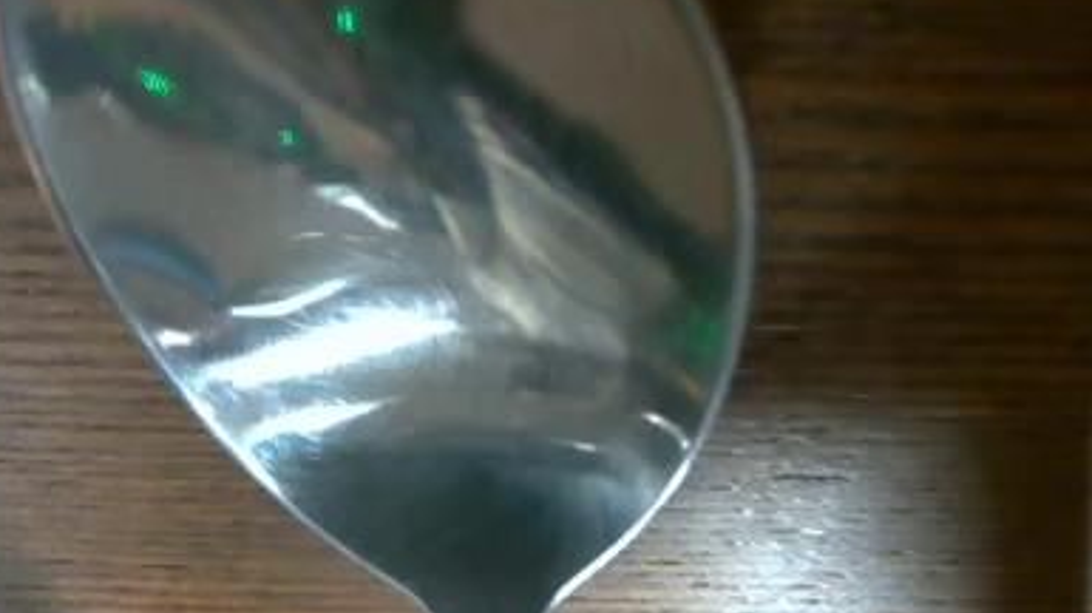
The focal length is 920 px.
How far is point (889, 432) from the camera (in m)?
0.078
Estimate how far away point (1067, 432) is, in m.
0.078
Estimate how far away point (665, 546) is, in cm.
8.4
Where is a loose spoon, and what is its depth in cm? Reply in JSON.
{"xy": [370, 228], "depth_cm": 6.5}
